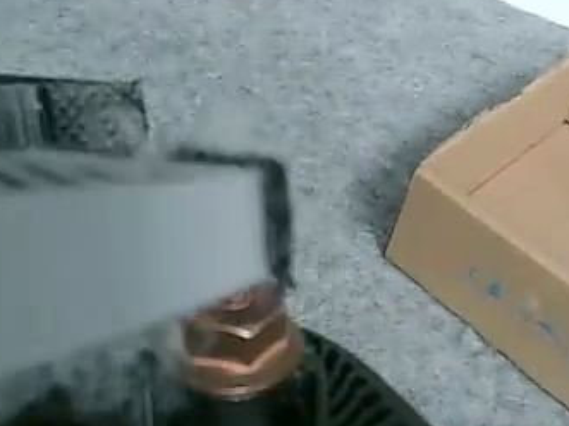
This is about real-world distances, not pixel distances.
**Question:** Kindly provide the distance between the spot at pixel (x=57, y=119) and the spot at pixel (x=360, y=170).
**Answer:** Around 24.4 cm

**Question:** Kindly provide the distance between the spot at pixel (x=312, y=356) and the spot at pixel (x=358, y=114).
**Answer:** Around 27.7 cm

**Question:** Kindly provide the distance between the spot at pixel (x=260, y=97) and the spot at pixel (x=189, y=97).
**Answer:** Around 3.5 cm

**Question:** What's the depth to the spot at pixel (x=358, y=114)?
**Answer:** Around 38.7 cm

**Question:** How far does the spot at pixel (x=189, y=97) lie from the point of view of this shot?
**Answer:** Around 37.6 cm

